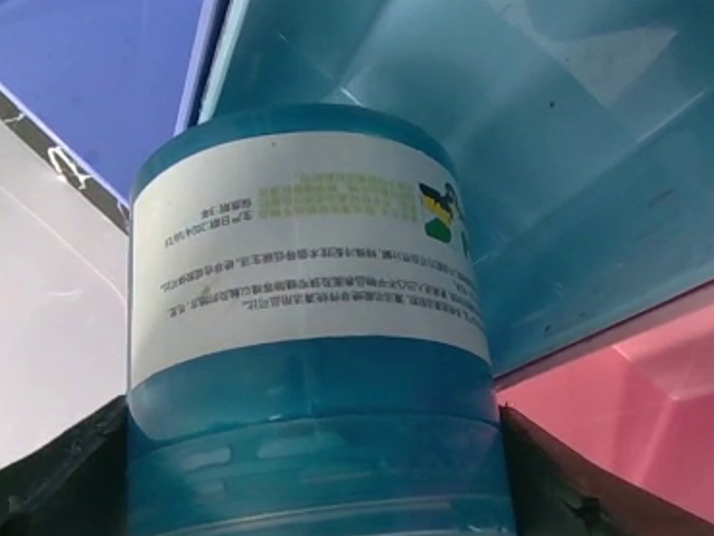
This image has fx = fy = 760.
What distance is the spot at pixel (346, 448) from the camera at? 0.100 meters
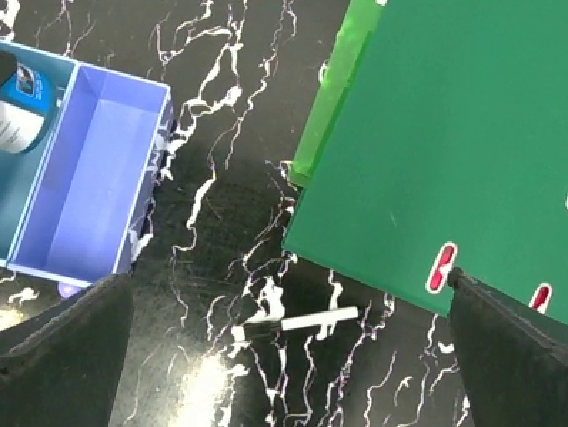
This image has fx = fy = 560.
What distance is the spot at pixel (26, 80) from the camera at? 0.406 meters
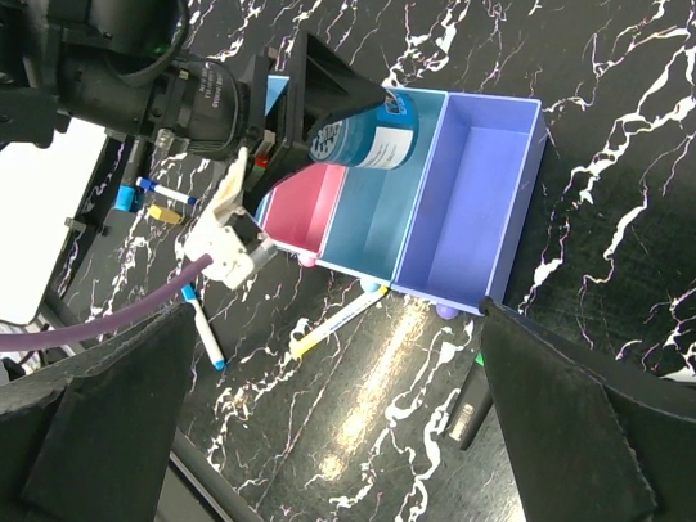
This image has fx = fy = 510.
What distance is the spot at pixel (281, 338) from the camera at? 0.543 meters
